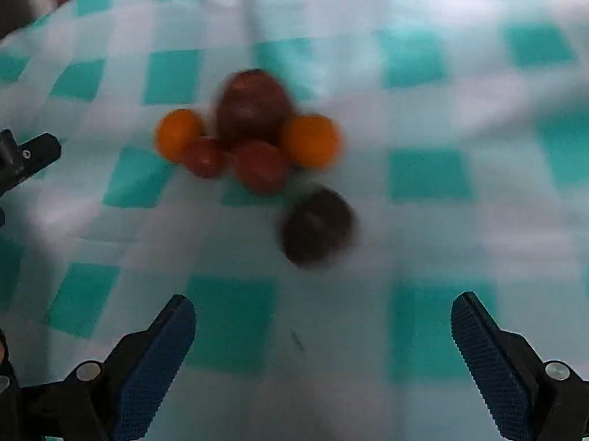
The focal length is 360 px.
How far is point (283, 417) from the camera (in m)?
0.133
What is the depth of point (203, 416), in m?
0.136
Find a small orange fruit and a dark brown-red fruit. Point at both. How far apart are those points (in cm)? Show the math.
Small orange fruit: at (311, 141), depth ≈ 23.3 cm
Dark brown-red fruit: at (254, 105), depth ≈ 23.8 cm
Gap in the image plane ≈ 4.9 cm
Depth gap = 23.8 - 23.3 = 0.5 cm
Straight-line distance = sqrt(gap in the image plane^2 + depth gap^2) = sqrt(4.9^2 + 0.5^2) = 4.9 cm
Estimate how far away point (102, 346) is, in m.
0.164
